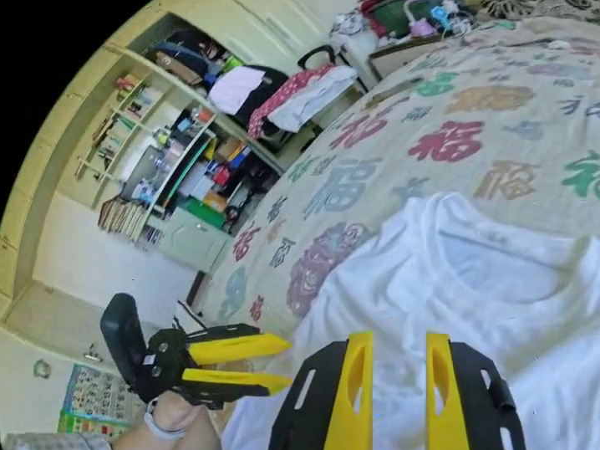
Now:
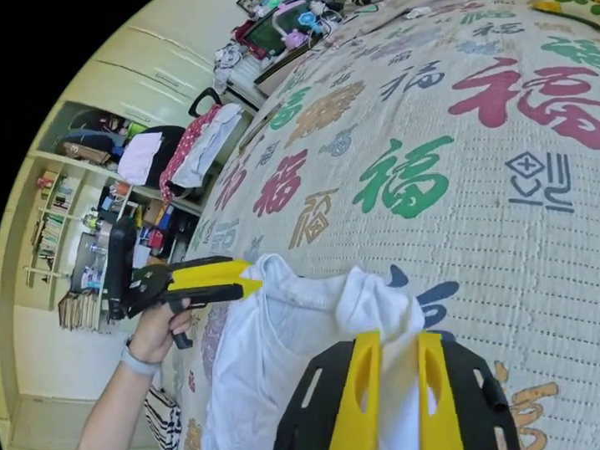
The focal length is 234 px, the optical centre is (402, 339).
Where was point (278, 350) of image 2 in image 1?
[456, 290]
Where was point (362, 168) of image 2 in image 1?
[564, 160]
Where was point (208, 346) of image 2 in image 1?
[307, 272]
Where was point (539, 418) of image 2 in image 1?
out of view
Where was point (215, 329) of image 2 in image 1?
[326, 254]
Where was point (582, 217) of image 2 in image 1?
out of view
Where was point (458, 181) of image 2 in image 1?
out of view
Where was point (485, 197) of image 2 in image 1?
out of view
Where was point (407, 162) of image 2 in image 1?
out of view
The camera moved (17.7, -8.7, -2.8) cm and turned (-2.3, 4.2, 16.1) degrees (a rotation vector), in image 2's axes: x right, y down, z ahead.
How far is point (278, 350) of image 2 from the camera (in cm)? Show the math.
In image 1: (456, 290)
Lens distortion: too large to triangulate
Estimated depth ≈ 27.1 cm
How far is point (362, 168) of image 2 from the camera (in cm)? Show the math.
In image 1: (564, 160)
Lens distortion: too large to triangulate
Estimated depth ≈ 24.5 cm
